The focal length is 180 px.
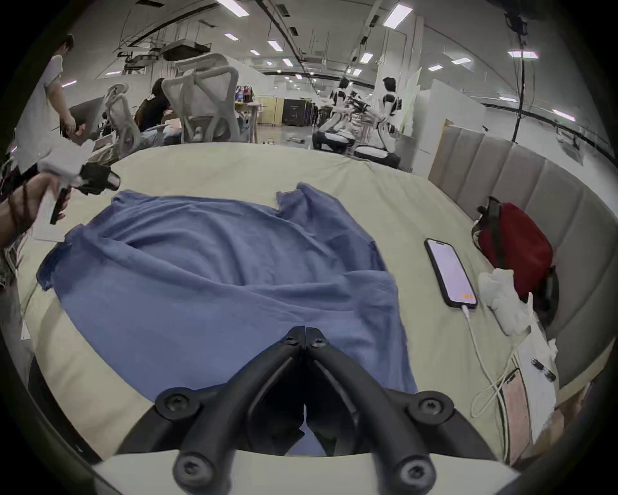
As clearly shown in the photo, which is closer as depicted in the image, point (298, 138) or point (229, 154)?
point (229, 154)

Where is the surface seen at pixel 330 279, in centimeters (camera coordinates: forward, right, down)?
(21.2, 2.5, 3.7)

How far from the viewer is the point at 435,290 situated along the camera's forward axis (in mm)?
235

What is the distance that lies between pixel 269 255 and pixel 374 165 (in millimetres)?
784

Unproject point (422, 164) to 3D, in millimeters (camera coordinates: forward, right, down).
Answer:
(2306, 1764, -1287)

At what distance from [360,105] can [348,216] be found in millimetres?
2598

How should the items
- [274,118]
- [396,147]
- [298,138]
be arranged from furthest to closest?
[274,118] > [298,138] > [396,147]

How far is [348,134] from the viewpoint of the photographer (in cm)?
339.2

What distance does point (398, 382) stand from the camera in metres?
0.13

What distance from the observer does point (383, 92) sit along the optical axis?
184.1 centimetres

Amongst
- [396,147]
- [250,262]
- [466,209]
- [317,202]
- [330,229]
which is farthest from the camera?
[396,147]

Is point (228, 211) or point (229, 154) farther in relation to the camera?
point (229, 154)

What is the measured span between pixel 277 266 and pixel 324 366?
0.555ft

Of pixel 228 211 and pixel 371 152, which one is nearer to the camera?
pixel 228 211

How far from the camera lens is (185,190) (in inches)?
14.37

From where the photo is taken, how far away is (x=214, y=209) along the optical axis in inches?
11.67

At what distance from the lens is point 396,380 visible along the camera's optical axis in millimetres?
131

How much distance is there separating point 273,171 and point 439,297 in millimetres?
511

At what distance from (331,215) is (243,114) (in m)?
1.26

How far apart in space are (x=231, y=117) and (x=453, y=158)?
1.25 m

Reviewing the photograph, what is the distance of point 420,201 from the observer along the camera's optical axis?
19.96 inches

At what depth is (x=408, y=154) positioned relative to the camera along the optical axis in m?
2.50

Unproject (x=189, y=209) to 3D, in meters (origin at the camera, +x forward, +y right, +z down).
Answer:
(0.282, -0.216, -0.068)
